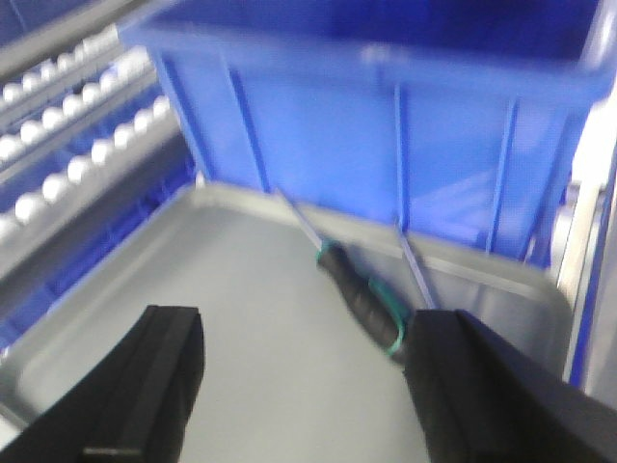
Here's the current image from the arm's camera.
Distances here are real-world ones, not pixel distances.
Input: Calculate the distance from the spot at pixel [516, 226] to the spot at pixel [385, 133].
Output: 0.108 metres
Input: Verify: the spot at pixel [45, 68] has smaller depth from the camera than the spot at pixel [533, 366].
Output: no
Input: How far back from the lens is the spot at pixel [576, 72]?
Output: 0.234 metres
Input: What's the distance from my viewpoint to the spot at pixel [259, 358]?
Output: 0.327 metres
